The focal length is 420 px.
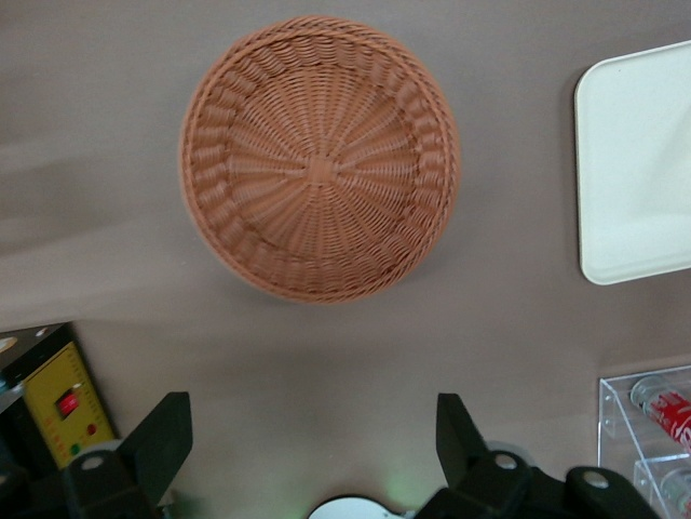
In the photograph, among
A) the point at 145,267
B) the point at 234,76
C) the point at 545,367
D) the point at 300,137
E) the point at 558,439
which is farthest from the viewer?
the point at 558,439

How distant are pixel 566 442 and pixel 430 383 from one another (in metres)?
0.239

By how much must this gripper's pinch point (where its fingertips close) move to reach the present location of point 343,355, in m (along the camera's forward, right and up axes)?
(0.409, 0.006, -0.070)

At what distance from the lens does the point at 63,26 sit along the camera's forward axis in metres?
0.439

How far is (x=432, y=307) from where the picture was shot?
55.1cm

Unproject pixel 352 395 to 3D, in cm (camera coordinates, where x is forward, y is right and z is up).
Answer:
(59.4, 0.6, -18.4)

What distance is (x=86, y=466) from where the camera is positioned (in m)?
0.102

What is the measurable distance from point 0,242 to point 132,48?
0.960ft

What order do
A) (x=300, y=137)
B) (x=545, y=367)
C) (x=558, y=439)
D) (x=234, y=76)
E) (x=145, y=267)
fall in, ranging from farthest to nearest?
1. (x=558, y=439)
2. (x=545, y=367)
3. (x=145, y=267)
4. (x=300, y=137)
5. (x=234, y=76)

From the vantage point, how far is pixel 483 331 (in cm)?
56.5

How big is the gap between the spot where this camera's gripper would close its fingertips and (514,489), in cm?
8.6

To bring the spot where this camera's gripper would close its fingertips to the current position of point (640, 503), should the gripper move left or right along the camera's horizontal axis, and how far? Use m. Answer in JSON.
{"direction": "right", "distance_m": 0.075}

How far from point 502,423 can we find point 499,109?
437 millimetres

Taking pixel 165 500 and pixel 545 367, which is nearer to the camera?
pixel 545 367

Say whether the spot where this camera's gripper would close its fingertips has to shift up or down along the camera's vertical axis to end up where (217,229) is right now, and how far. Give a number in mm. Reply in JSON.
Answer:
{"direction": "up", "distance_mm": 92}

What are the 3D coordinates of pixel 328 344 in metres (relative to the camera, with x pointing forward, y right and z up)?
(0.567, -0.027, -0.107)

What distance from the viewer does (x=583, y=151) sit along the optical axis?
0.487m

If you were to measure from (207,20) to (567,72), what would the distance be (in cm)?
39.4

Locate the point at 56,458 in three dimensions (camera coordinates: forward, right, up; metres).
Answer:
(0.491, -0.344, -0.228)

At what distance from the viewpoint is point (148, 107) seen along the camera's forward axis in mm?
466

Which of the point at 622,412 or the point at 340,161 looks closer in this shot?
the point at 340,161

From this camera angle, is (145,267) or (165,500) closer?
(145,267)

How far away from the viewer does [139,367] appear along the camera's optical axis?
575 mm

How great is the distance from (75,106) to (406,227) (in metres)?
0.397

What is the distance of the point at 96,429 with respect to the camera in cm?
56.3

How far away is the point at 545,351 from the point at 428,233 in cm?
26.8

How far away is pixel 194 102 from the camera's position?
0.413 m
